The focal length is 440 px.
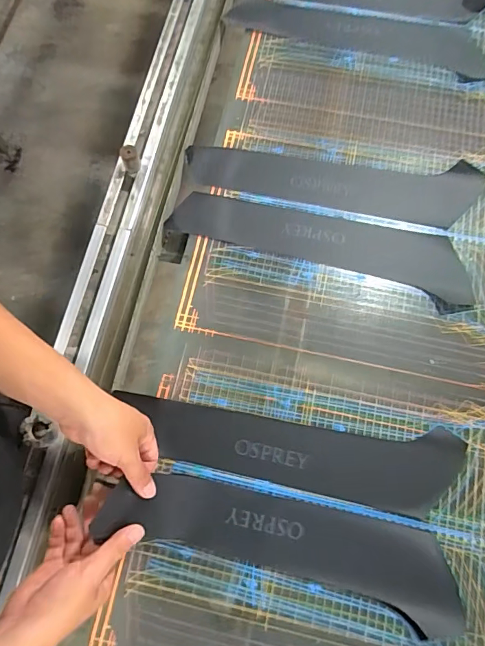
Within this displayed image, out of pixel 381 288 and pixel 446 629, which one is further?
pixel 381 288

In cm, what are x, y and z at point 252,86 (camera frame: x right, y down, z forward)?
(1.6, -38.7, 72.8)

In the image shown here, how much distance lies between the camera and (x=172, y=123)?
687 millimetres

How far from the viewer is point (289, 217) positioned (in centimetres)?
65.3

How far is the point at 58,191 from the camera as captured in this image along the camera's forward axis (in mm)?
1520

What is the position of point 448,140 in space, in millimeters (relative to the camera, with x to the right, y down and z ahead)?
(326, -289, 708)

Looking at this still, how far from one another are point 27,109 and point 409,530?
1.73m

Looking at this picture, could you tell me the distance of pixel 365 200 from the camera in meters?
0.66

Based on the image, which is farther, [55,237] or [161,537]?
[55,237]

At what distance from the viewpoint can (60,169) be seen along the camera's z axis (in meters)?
1.53

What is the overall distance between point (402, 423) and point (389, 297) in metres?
0.17

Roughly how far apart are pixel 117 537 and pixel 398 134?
2.274 feet

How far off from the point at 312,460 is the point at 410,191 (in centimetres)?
42.4

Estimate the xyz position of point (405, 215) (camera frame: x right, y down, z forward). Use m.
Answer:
(0.240, -0.157, 0.655)

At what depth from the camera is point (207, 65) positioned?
2.471 ft

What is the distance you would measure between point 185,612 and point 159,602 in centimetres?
3.3

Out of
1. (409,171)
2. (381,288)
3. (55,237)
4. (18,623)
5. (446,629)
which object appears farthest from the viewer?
(55,237)

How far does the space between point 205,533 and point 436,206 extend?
21.88 inches

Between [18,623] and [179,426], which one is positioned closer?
[18,623]

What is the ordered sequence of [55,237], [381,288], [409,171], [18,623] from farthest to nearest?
[55,237] → [409,171] → [381,288] → [18,623]

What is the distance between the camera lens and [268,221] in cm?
65.0

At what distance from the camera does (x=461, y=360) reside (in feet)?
1.94

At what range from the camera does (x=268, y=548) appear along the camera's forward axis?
0.51m
